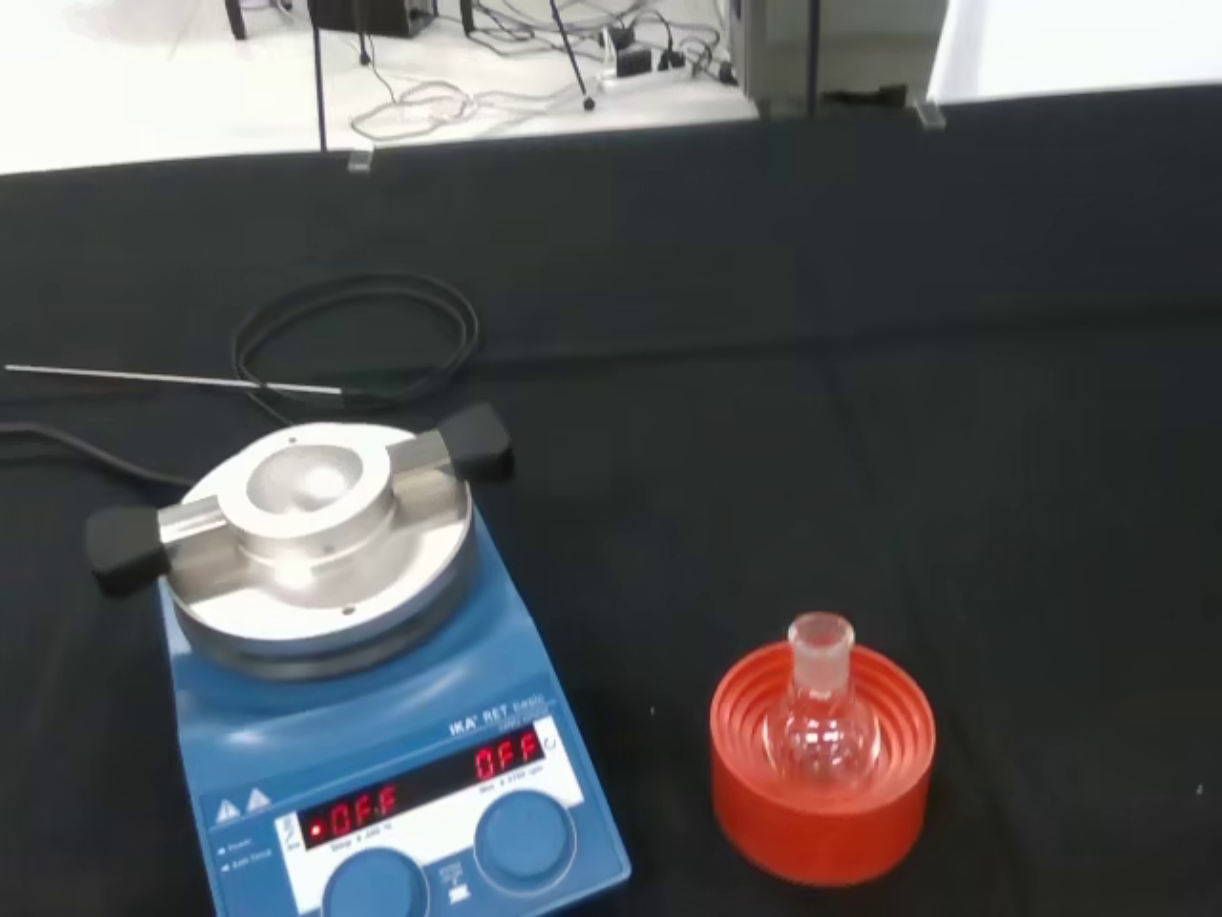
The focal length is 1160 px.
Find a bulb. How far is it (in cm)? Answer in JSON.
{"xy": [821, 734], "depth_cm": 49.2}
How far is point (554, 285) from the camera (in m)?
0.852
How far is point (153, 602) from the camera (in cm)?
63.5
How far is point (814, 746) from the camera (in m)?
0.493
